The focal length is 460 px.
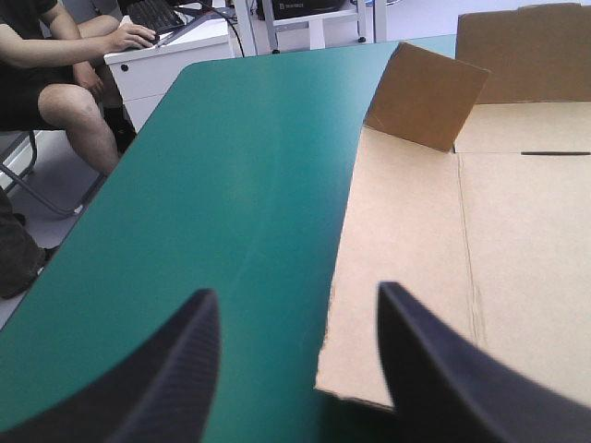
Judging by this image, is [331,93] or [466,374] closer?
[466,374]

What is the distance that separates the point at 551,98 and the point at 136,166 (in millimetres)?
467

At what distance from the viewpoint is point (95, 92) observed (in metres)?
1.64

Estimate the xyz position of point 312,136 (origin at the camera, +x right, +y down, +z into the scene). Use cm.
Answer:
(2.3, -7.2, 52.2)

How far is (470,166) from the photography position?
436 mm

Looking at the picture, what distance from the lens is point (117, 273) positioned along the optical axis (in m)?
0.39

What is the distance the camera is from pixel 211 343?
0.11 metres

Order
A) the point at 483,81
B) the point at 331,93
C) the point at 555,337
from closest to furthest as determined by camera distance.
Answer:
1. the point at 555,337
2. the point at 483,81
3. the point at 331,93

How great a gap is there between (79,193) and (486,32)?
5.924 feet

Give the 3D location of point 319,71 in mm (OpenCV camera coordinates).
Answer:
(40, -183, 655)

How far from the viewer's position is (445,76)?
413mm

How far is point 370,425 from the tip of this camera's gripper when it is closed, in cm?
18.2

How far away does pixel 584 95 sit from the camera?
0.49 metres

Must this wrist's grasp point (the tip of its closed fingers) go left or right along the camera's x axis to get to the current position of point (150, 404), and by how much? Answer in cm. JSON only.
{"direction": "left", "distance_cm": 2.3}

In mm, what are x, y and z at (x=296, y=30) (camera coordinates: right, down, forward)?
(29, -1012, 2754)

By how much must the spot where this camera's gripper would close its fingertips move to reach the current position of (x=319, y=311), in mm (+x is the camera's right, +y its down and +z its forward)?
(18, 50, 212)

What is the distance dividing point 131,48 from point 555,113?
49.74 inches

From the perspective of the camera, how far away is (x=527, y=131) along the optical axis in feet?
1.53

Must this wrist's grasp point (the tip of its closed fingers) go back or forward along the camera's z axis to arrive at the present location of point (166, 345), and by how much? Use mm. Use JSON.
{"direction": "back", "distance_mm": 32}

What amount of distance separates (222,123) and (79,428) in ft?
1.76

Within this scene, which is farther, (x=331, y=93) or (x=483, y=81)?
(x=331, y=93)

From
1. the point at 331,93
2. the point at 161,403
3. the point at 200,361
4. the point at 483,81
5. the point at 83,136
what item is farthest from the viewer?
the point at 83,136

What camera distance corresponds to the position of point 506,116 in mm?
494

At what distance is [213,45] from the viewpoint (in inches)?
55.96

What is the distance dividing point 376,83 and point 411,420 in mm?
550

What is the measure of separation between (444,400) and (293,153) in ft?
1.43
